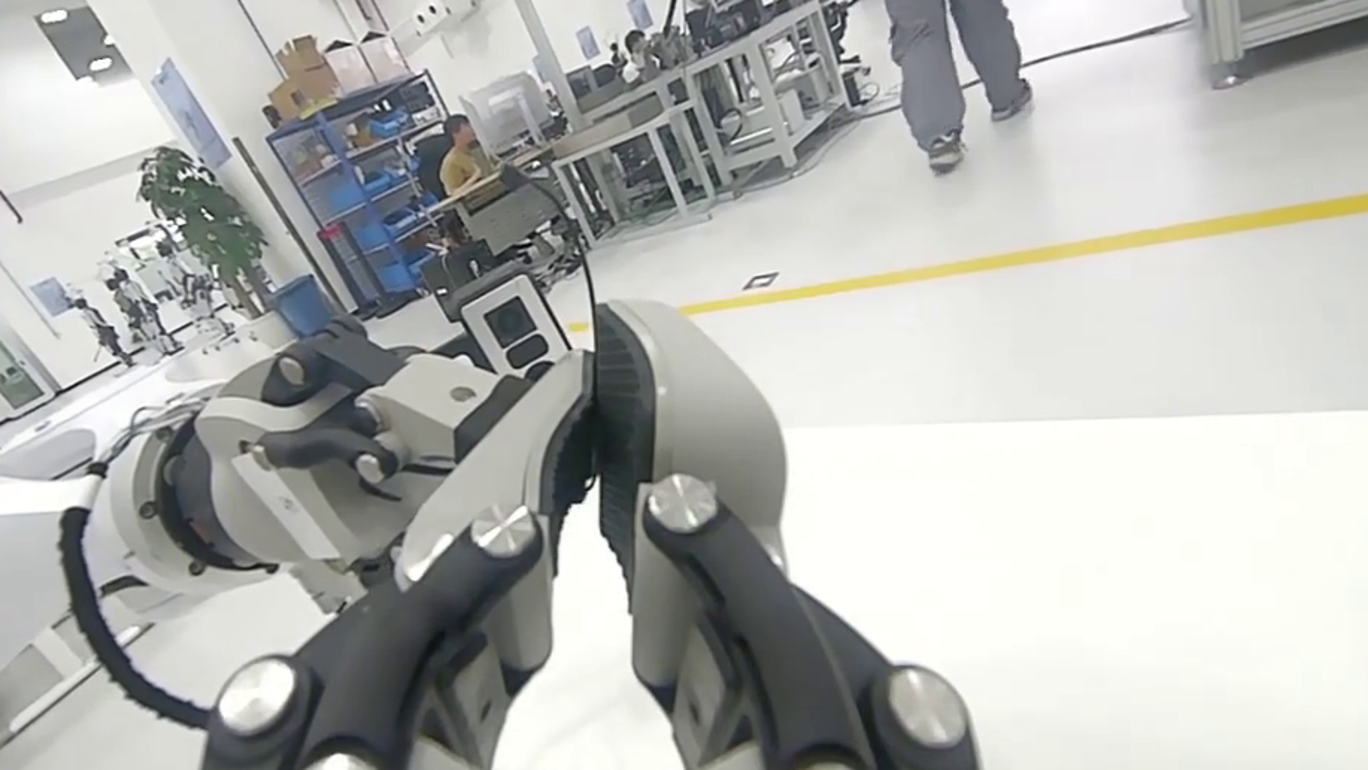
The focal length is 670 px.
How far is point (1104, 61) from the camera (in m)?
3.09
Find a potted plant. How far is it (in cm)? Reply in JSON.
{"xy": [179, 190], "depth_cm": 489.6}
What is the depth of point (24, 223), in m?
5.82
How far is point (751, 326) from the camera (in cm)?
234.1
